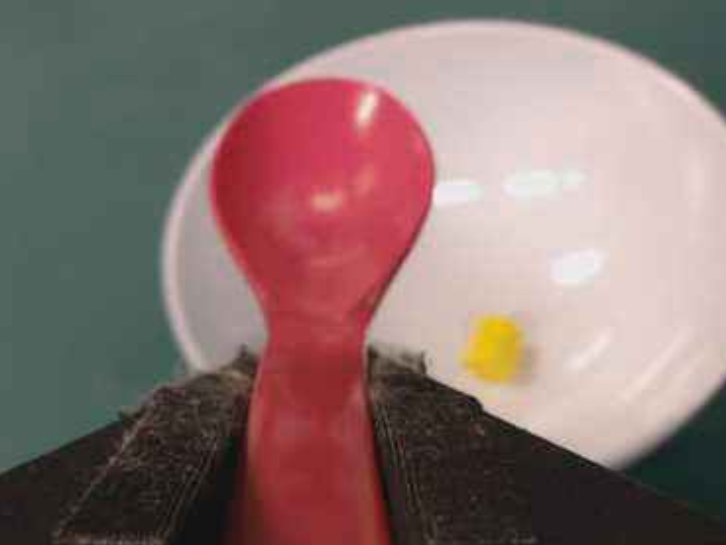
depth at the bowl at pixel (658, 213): 357 millimeters
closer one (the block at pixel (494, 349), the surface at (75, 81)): The block at pixel (494, 349)
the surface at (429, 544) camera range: 99 millimeters
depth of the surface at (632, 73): 359 millimeters
